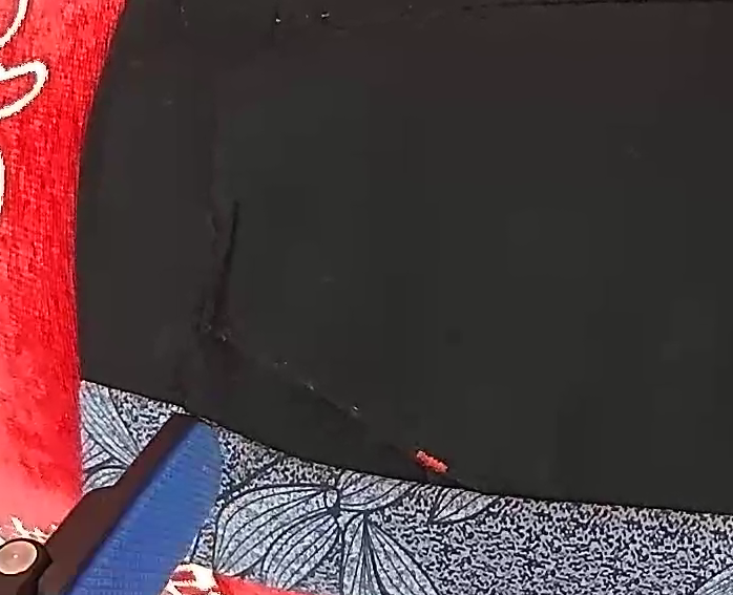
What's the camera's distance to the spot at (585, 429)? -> Approximately 6.4 in.
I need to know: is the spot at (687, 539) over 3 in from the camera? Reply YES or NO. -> YES.
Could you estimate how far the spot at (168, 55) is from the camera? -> Approximately 8.4 in.
